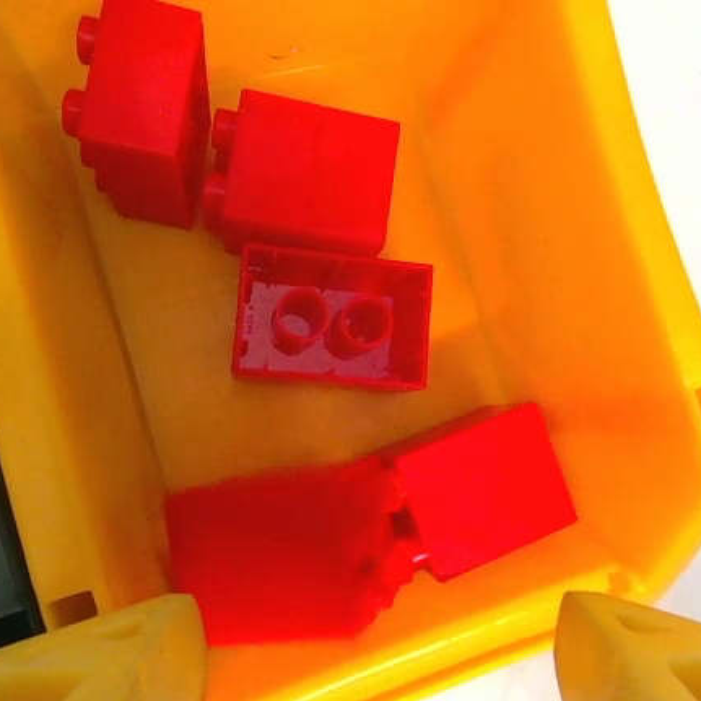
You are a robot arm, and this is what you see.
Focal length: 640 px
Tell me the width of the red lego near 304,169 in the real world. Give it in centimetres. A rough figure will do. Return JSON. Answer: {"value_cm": 4}
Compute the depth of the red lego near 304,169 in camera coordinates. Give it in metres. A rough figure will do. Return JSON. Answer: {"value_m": 0.15}
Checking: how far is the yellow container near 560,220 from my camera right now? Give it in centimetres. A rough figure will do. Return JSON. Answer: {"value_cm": 14}
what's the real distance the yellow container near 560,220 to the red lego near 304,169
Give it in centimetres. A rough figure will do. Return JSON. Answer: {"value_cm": 6}
